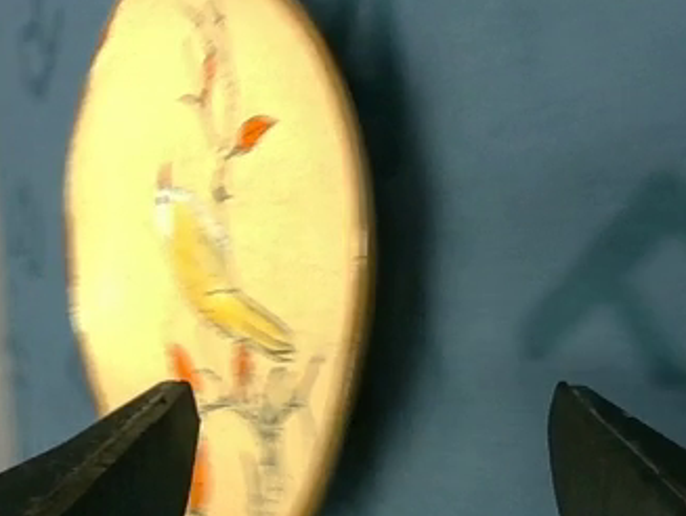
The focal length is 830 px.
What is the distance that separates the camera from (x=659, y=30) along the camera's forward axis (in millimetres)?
158

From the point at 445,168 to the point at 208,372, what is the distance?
0.131 m

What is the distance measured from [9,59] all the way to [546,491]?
1.386ft

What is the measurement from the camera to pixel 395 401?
224 mm

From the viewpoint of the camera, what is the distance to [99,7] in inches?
14.87

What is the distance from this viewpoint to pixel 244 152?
0.870 ft

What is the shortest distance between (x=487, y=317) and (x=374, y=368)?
46 mm

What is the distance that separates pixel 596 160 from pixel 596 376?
0.045m

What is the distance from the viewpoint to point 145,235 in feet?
1.072

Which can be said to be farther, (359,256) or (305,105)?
(305,105)

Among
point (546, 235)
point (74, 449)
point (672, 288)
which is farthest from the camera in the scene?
point (546, 235)

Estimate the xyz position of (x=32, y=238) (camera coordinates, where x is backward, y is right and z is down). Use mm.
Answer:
(-467, -173, -11)

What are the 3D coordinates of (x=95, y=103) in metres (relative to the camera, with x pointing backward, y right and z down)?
(-0.341, -0.100, -0.063)

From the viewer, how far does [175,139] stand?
30.5 centimetres

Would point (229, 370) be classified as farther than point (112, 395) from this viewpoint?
No

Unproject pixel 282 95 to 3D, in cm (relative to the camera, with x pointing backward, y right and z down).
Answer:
(-23.9, -1.7, -4.6)

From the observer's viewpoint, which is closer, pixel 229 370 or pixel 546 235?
pixel 546 235

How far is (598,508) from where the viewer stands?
0.368 feet

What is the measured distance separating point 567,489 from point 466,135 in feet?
0.312

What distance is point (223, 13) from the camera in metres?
0.262

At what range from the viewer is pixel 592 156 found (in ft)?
0.560

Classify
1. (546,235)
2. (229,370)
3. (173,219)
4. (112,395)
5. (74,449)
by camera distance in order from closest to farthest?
(74,449) < (546,235) < (229,370) < (173,219) < (112,395)

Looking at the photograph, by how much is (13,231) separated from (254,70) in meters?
0.299
